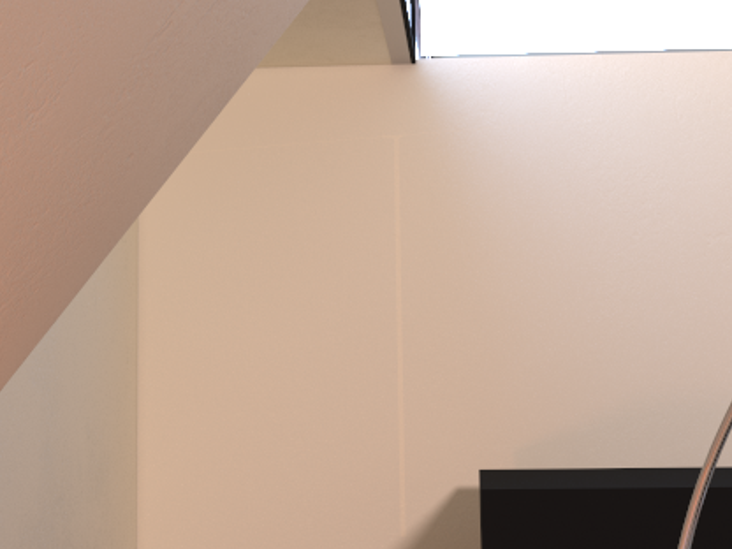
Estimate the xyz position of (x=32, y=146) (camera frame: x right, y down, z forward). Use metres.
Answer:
(-0.32, -0.12, 1.49)

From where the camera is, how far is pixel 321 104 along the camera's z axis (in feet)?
14.7

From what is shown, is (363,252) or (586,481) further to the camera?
(363,252)

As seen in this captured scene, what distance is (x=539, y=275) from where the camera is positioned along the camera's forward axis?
14.4 feet

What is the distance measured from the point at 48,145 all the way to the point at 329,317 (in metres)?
2.91

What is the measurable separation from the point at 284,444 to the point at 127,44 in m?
2.95

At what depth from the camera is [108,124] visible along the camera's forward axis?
1.64 metres

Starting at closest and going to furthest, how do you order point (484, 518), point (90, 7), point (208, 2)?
point (90, 7), point (208, 2), point (484, 518)

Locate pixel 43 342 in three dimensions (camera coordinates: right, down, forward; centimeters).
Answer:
(-71, 15, 346)

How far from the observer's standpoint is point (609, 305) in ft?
14.3

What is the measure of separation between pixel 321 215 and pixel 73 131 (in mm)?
2884

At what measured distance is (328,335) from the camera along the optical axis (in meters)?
4.41

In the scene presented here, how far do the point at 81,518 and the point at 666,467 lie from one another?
161 cm

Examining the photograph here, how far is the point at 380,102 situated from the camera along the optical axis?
14.6ft

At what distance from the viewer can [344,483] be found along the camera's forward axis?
14.4 ft

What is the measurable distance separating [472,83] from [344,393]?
96 centimetres

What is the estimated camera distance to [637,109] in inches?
174

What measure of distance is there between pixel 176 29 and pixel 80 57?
208 mm

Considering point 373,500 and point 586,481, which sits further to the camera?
point 373,500

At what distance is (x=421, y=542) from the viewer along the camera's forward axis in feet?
14.3

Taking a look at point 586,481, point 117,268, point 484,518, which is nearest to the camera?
point 484,518

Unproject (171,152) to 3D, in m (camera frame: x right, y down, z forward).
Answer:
(-0.24, -0.15, 1.93)

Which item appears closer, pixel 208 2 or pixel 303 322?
pixel 208 2
